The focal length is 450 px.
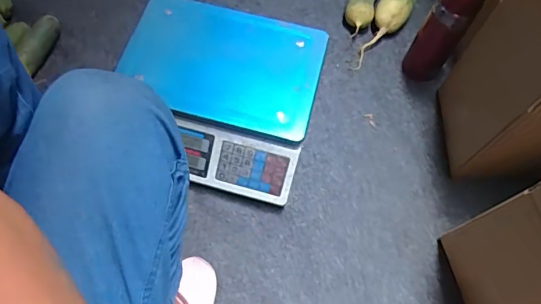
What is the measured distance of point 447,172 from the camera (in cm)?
82.0

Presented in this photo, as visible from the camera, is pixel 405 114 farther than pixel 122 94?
Yes

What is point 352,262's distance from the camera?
29.36 inches

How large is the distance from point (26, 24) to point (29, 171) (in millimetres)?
644

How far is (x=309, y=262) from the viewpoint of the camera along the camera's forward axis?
0.738 m

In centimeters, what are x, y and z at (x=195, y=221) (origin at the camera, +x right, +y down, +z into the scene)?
(-12.6, 11.6, 75.7)

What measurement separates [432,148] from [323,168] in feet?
0.690

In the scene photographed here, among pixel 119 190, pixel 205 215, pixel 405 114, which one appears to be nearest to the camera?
pixel 119 190

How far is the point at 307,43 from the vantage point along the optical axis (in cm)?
80.8

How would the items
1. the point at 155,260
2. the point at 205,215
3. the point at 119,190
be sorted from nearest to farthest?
1. the point at 119,190
2. the point at 155,260
3. the point at 205,215

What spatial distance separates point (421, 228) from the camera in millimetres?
771

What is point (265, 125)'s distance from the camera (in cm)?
72.1

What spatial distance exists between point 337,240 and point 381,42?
1.396ft

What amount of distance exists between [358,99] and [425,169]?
0.585 ft

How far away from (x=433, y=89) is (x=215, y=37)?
17.08 inches

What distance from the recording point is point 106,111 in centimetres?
32.9

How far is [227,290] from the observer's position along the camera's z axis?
0.723 m

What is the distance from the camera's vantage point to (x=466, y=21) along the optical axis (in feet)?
2.517

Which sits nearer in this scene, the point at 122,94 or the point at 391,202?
the point at 122,94

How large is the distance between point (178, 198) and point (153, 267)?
0.061 m

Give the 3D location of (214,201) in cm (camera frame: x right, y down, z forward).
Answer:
(-9.5, 8.5, 77.1)

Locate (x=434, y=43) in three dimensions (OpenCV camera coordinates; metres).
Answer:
(0.293, -0.195, 0.823)

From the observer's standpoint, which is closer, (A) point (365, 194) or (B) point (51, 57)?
(A) point (365, 194)
